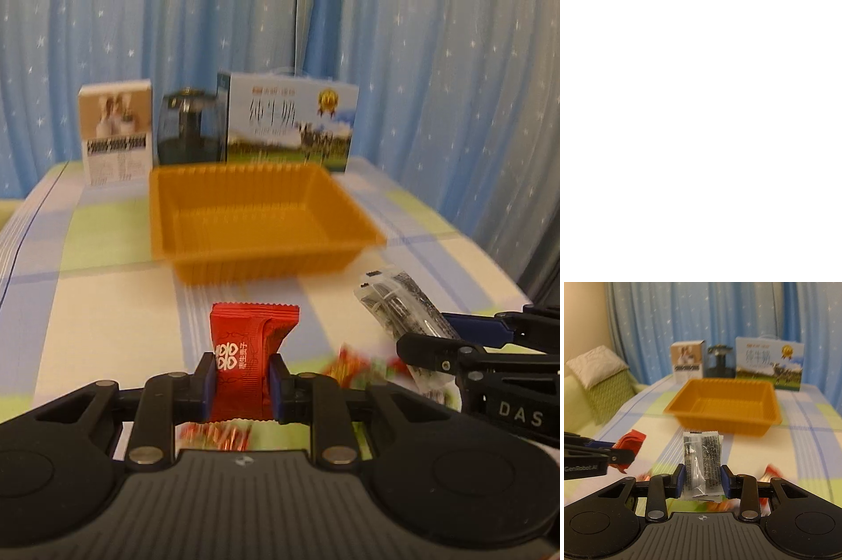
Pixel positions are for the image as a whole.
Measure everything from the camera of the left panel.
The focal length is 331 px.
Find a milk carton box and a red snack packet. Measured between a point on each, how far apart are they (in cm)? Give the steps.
Milk carton box: pixel (289, 124), depth ≈ 59.8 cm
Red snack packet: pixel (252, 340), depth ≈ 14.7 cm
Offset across the image ≈ 34.5 cm
Depth offset = 59.8 − 14.7 = 45.1 cm
Distance = √(offset across the image² + depth offset²) = √(34.5² + 45.1²) = 56.8 cm
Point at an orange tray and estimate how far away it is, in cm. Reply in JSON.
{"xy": [256, 222], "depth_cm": 48.7}
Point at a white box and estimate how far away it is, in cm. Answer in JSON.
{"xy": [116, 133], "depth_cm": 52.3}
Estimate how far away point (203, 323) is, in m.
0.339
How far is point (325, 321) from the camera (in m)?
0.355
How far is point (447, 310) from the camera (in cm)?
37.8
